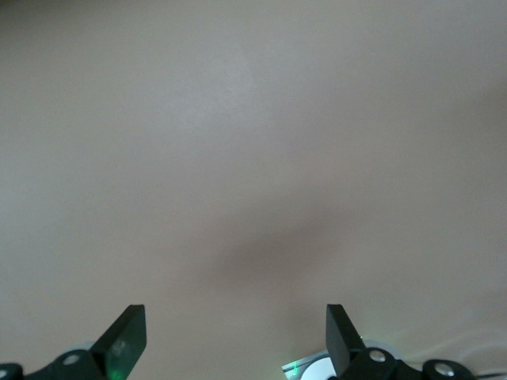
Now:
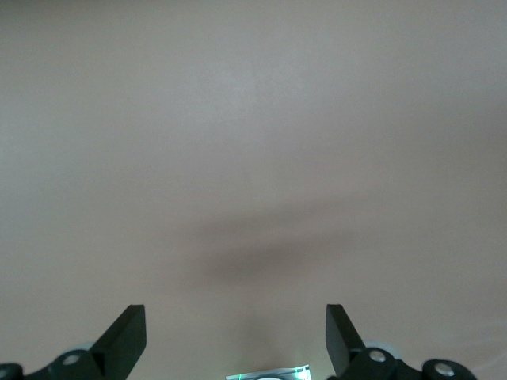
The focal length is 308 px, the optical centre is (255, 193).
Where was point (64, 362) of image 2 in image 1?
on the gripper
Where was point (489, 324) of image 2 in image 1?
out of view
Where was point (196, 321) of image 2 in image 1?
[242, 317]
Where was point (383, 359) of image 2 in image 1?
on the gripper
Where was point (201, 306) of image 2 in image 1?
[244, 301]
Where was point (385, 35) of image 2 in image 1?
out of view
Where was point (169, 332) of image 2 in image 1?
[217, 333]
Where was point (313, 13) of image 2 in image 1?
out of view
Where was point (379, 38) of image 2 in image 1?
out of view
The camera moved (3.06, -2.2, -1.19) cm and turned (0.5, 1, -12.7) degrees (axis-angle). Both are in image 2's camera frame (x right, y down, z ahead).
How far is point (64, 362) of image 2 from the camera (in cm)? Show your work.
Same point in image 1: it moves with the camera, so can't triangulate
Depth by eye ≈ 10.2 cm
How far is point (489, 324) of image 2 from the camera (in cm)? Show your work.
Same point in image 1: out of view, so can't triangulate
Depth by eye ≈ 65.9 cm
